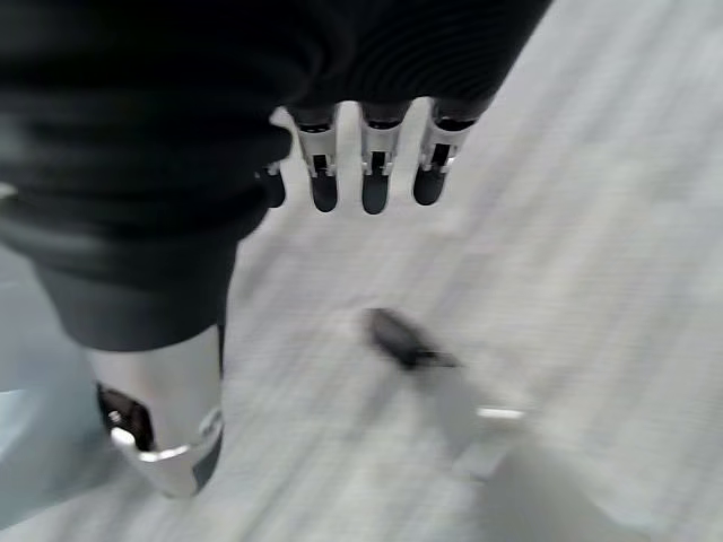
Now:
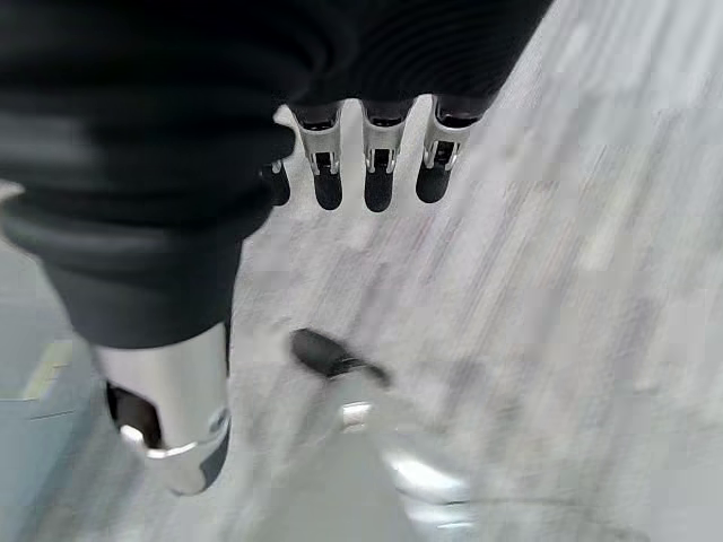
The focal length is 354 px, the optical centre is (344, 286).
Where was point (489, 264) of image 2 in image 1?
[592, 267]
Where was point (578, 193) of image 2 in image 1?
[703, 203]
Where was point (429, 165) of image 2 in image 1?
on the gripper
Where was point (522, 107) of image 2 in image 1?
[654, 97]
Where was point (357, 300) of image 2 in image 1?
[438, 285]
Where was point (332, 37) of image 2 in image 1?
on the gripper
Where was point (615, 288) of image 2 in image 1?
out of view
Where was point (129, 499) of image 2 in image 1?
hidden
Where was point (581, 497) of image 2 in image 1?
[647, 526]
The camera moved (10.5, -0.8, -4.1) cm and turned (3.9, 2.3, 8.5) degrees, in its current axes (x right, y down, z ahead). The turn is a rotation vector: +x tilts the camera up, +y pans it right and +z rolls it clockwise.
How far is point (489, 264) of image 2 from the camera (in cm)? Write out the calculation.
In image 1: (592, 267)
Lens distortion: small
Without the rotation = (592, 267) rotated by (-3.9, -2.3, -8.5) degrees = (567, 257)
Disparity in x = 567 − 489 = 78 px
Pixels from centre = 567 − 344 = 223 px
Depth = (focal length × move right − pixels from centre × move ahead) / disparity = (354 × 10.5 − 223 × (-4.1)) / 78 = (3717 − (-914.3)) / 78 = 4631.3 / 78 = 59.4 cm
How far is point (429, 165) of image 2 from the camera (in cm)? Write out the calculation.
In image 1: it moves with the camera, so can't triangulate
Estimated depth ≈ 16.5 cm
